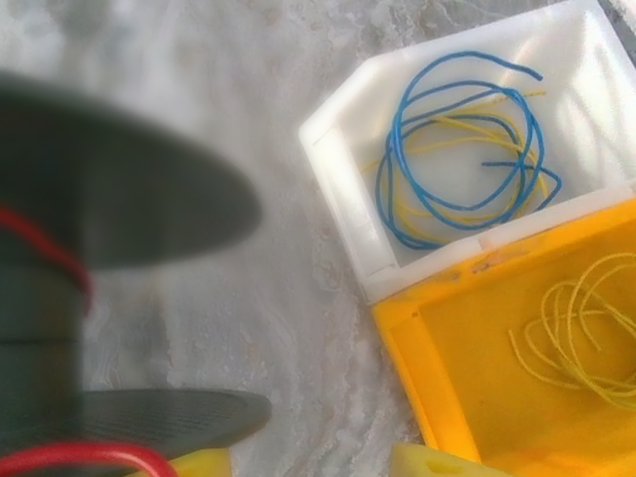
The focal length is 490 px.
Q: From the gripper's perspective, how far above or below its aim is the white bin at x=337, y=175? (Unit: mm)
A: 8 up
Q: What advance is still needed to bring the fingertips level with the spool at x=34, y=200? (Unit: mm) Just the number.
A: 55
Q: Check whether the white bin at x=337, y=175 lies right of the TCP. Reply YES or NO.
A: YES
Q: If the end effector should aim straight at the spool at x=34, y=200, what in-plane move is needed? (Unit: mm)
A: 73 left, then 39 up
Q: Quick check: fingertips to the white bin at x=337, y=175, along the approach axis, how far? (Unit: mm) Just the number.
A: 222
